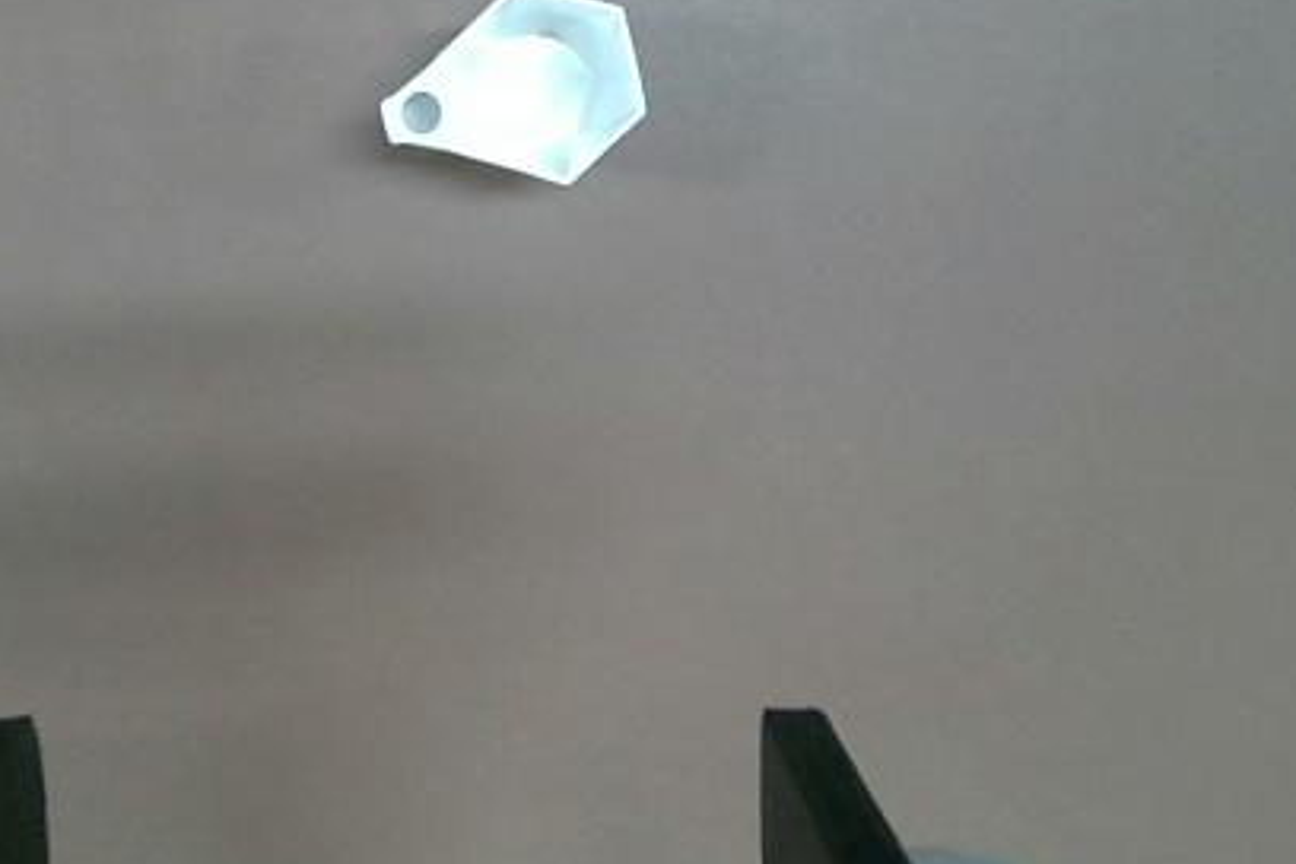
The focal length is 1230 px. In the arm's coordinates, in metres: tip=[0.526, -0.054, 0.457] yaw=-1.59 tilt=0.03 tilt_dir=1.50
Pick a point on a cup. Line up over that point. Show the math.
Cup: pixel (525, 96)
Spot straight below the gripper: (480, 300)
Error right in the image ≈ 0.023 m
Error up in the image ≈ 0.099 m
Image right, in the arm's axes = (cos(yaw), sin(yaw)) = (cos(-1.59), sin(-1.59)) = (-0.019, -1.000)
Image up, in the arm's axes = (-sin(yaw), cos(yaw)) = (1.000, -0.019)
Move = error right · image right + error up · image up = 0.023 · (-0.019, -1.000) + 0.099 · (1.000, -0.019) = (0.099, -0.025) m
Target = tip + move = (0.526, -0.054) + (0.099, -0.025) = (0.625, -0.079) m
Distance to move = √(0.099² + (-0.025)²) = 0.102 m
Lined up before the move (within 0.02 m)? 0.102 ≥ 0.02, so no
